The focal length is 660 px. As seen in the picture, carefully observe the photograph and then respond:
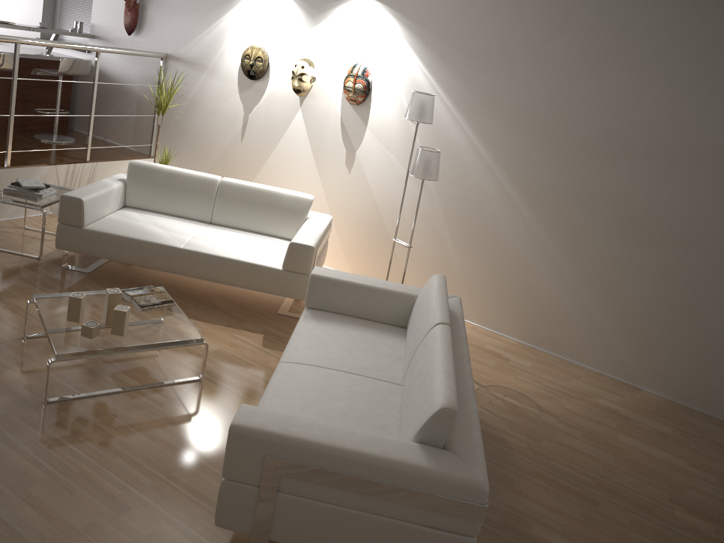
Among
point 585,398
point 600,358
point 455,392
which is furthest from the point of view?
point 600,358

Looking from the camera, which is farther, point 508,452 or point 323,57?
point 323,57

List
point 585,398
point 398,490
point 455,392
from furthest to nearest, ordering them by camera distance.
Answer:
point 585,398 > point 455,392 > point 398,490

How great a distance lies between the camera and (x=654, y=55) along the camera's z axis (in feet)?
13.4

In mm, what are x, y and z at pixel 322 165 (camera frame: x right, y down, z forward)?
(-339, -897, 5535)

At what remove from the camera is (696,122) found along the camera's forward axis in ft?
13.3

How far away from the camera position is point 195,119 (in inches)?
242

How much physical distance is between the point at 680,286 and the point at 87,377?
3609 millimetres

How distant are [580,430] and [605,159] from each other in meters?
1.75

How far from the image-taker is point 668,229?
14.1ft

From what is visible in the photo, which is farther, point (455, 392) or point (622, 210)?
point (622, 210)

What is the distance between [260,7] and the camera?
5530 mm

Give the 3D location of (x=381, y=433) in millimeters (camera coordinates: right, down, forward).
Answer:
(78, 642, 2785)

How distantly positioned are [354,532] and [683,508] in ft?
6.27

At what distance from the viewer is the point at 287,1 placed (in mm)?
5379

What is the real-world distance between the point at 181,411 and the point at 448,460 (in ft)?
5.09

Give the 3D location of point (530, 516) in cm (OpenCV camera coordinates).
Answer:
(75, 107, 314)

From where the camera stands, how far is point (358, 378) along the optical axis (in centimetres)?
316

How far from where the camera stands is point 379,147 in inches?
206

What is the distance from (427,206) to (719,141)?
2.05 metres

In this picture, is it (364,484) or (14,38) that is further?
(14,38)

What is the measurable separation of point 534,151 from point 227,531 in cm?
317

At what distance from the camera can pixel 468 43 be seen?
4.68m
